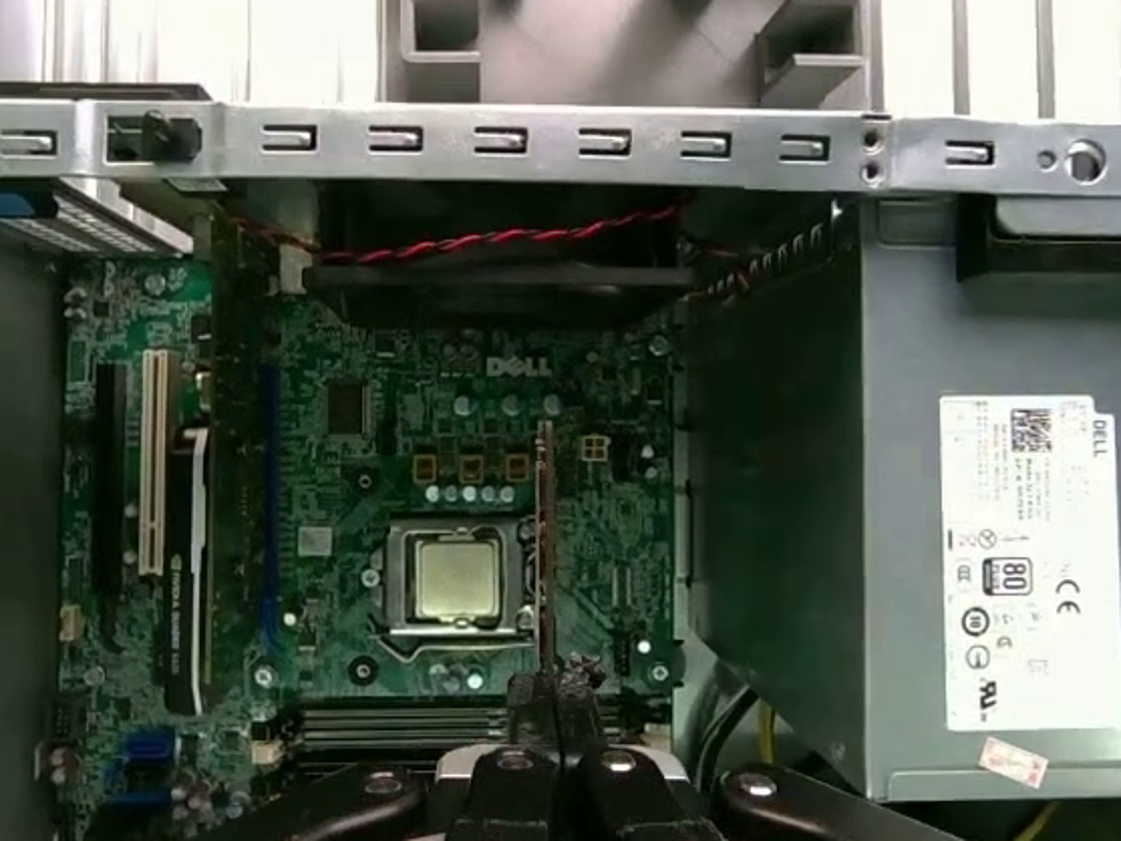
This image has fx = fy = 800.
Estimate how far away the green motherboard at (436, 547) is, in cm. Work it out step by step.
Real span ≈ 24.3 cm
Edge pixels: (62, 555), (672, 542)
Span in the image = √((672 − 62)² + (555 − 542)²) = 610 px
Distance from the camera = focal length × real span ÷ span in the image = 800 × 24.3 ÷ 610 = 31.9 cm
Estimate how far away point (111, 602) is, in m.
0.31
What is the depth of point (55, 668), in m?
0.31
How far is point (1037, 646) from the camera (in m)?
0.18
